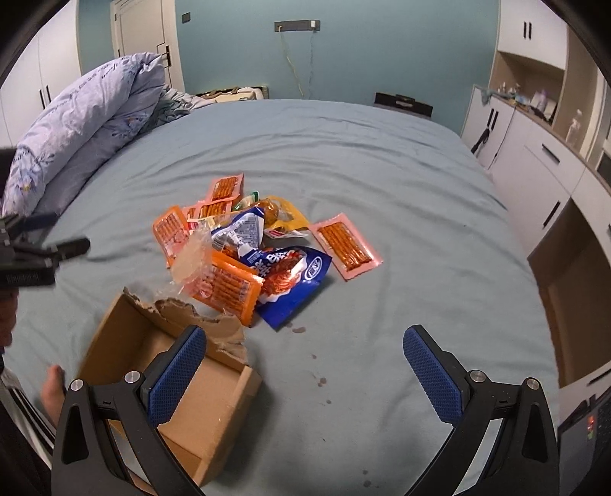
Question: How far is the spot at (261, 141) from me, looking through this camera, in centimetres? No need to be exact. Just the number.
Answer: 57

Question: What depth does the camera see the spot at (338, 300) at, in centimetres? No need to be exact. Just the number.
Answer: 27

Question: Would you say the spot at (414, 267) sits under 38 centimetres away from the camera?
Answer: Yes.

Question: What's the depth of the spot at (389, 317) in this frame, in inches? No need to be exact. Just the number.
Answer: 10

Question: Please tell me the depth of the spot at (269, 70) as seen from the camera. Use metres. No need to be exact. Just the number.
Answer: 1.39

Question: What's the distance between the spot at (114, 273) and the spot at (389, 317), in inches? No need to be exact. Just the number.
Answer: 16

